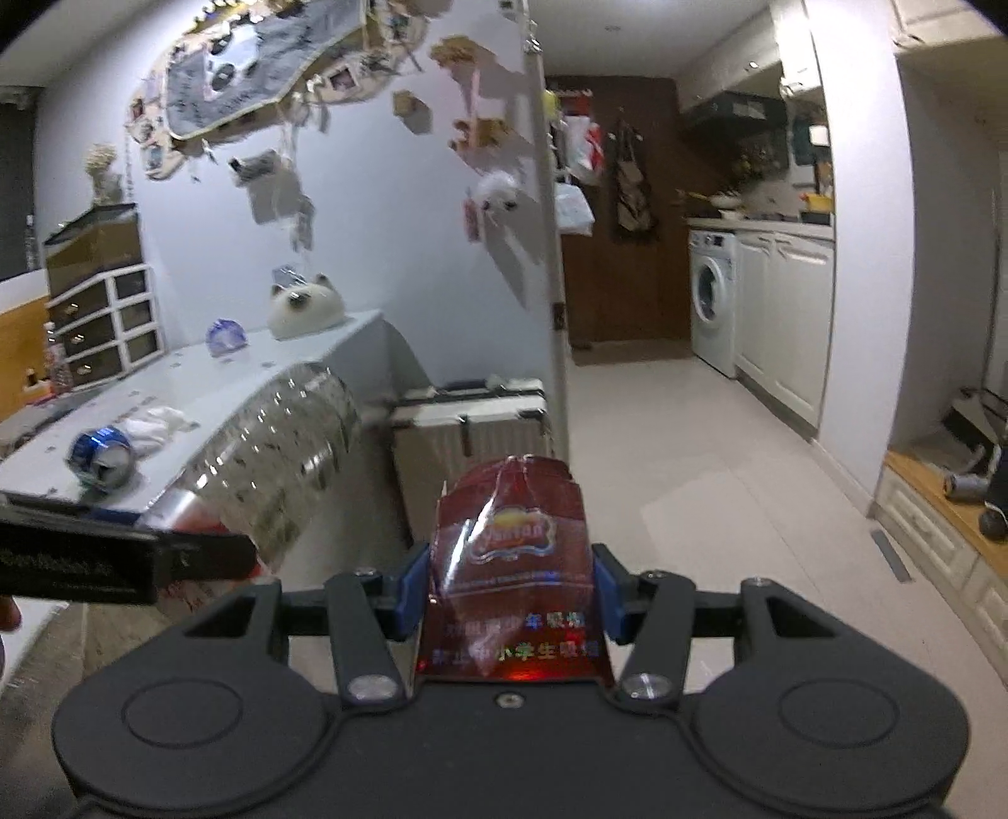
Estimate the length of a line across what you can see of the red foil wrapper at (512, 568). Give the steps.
Physical span ≈ 4.4 cm
Edges: (431, 566), (593, 571)
Span in pixels = √((593 − 431)² + (571 − 566)²) = 162 px
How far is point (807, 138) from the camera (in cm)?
179.1
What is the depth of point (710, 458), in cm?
176.1
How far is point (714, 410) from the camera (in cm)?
214.8
